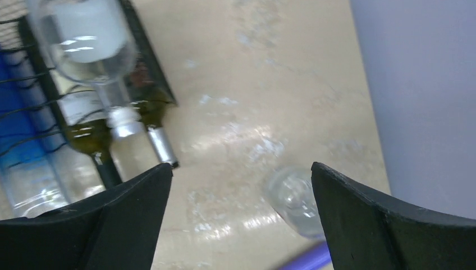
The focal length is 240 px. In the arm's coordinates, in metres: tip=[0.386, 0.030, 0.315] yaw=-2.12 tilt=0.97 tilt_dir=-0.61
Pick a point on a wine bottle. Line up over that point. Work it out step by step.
Wine bottle: at (79, 115)
Where the gripper would land: (226, 178)
Offset right in the picture ≈ -0.211 m
Offset up in the picture ≈ 0.089 m
Picture right, in the arm's axes = (cos(yaw), sin(yaw)) = (cos(-2.12), sin(-2.12)) = (-0.522, -0.853)
Picture up, in the arm's axes = (-sin(yaw), cos(yaw)) = (0.853, -0.522)
Move = offset right · picture right + offset up · picture up = -0.211 · (-0.522, -0.853) + 0.089 · (0.853, -0.522) = (0.186, 0.134) m
Target = tip + move = (0.386, 0.030) + (0.186, 0.134) = (0.572, 0.164) m
Distance to move = √(0.186² + 0.134²) = 0.229 m
Lined up to begin with (within 0.02 m)? 0.229 ≥ 0.02, so no
